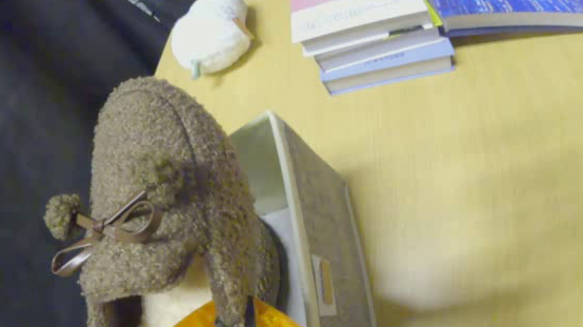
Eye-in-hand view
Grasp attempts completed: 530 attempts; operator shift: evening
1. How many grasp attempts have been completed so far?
530 grasp attempts have been completed.
2. Distance between the storage box at pixel (332, 246) and point (374, 23) please
A rough figure will do.
Roughly 270 mm.
3. what depth is the storage box at pixel (332, 246) at
A rough figure will do.
Roughly 229 mm.
4. In this photo, does point (232, 2) lie less than 300 mm from the point the shot was taken from?
No.
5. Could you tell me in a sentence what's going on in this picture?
A fuzzy brown item with a ribbon bow is in front of an open greyish box on a pale yellow-brown table, with some books and a white plush-looking object farther back.
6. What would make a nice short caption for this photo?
Fuzzy shape by an open box
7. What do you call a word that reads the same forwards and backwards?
A palindrome
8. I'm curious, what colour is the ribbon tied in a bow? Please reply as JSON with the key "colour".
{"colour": "brown"}
